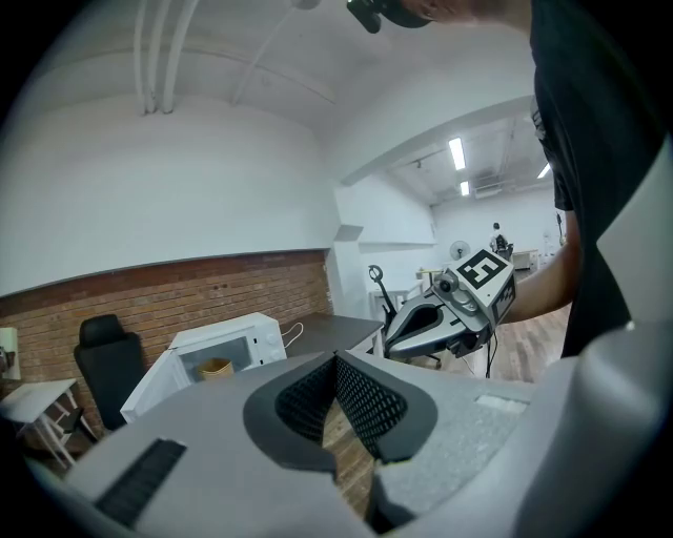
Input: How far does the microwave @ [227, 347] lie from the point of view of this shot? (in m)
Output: 0.672 m or so.
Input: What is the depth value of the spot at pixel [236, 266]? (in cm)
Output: 117.6 cm, roughly.
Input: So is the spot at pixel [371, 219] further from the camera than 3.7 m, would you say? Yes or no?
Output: No.
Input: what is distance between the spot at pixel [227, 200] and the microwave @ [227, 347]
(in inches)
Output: It comes to 41.4 in.
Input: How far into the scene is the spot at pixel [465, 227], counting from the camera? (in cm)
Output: Approximately 489.3 cm.
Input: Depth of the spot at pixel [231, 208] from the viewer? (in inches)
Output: I'd estimate 41.9 in.
